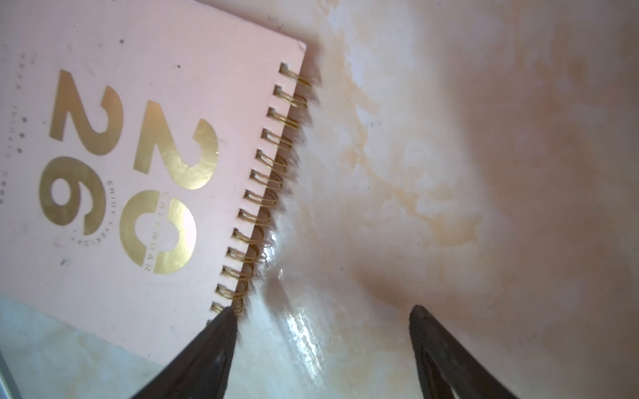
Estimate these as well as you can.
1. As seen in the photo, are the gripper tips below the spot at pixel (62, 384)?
no
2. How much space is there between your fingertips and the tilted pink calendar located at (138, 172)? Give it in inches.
roughly 4.1 inches
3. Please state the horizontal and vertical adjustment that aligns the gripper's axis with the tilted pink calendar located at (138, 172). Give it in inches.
3.4 inches to the left / 2.0 inches up
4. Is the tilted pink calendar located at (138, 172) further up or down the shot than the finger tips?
up
